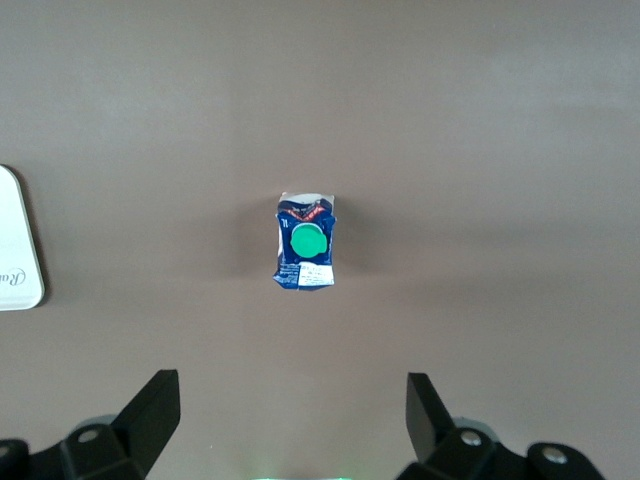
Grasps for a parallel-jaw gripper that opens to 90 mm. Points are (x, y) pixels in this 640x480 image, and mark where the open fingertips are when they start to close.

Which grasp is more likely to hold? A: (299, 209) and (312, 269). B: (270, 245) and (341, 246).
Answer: B

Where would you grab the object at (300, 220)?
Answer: [[270, 244], [341, 247]]

